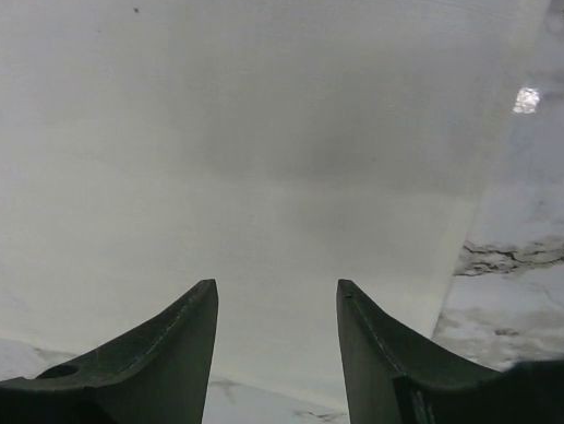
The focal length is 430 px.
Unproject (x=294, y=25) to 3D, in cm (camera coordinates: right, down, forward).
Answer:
(0.4, -6.4, 15.1)

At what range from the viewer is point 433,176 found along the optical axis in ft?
0.56

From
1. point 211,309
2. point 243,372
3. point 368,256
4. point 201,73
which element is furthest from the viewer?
point 243,372

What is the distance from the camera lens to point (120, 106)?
0.18 metres

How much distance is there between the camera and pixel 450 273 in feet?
0.64

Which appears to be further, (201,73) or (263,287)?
(263,287)

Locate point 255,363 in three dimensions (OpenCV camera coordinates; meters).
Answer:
(-0.016, 0.094, 0.262)

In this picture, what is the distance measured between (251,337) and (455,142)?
15.6 cm

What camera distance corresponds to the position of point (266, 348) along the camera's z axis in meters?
0.25

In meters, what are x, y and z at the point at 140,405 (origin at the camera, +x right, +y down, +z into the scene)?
(-0.025, 0.034, 0.073)

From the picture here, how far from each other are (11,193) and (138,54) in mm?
111

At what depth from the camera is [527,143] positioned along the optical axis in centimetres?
15.7

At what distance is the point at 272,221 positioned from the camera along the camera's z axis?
199 millimetres

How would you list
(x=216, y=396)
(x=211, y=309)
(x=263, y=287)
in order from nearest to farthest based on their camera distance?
(x=211, y=309) < (x=263, y=287) < (x=216, y=396)

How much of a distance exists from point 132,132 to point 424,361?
0.509 feet

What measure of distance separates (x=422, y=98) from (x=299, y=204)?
0.221ft

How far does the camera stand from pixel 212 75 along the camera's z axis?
16.6 cm

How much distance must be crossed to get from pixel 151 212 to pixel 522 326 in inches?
7.52

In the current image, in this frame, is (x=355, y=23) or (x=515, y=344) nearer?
(x=355, y=23)

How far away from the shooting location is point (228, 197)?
196mm

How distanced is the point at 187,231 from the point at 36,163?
78 millimetres

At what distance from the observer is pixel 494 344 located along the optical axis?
21.5 cm

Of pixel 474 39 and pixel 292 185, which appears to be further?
pixel 292 185
